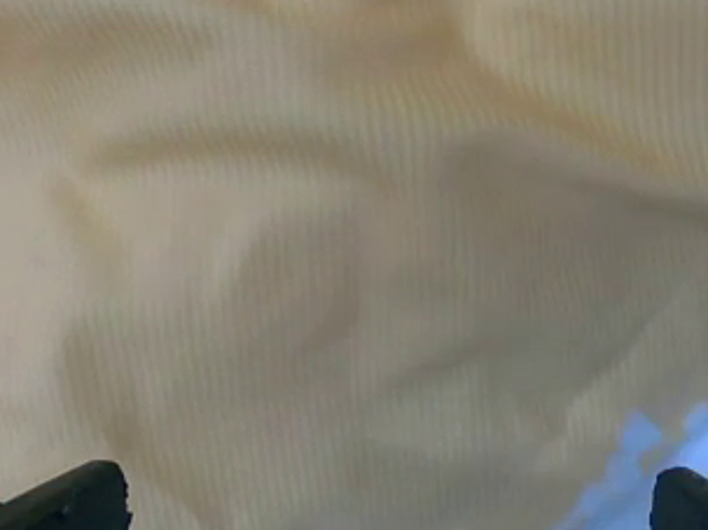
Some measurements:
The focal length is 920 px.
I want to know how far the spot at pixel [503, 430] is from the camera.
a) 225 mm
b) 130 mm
a)
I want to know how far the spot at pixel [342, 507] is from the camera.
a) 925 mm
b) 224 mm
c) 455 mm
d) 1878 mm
b)
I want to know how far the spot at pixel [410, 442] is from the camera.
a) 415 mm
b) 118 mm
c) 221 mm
c)
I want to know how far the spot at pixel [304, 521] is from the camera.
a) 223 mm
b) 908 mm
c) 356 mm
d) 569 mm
a)
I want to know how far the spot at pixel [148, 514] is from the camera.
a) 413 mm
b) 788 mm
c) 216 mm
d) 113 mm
c)
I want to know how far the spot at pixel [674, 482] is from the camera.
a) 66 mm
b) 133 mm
b)
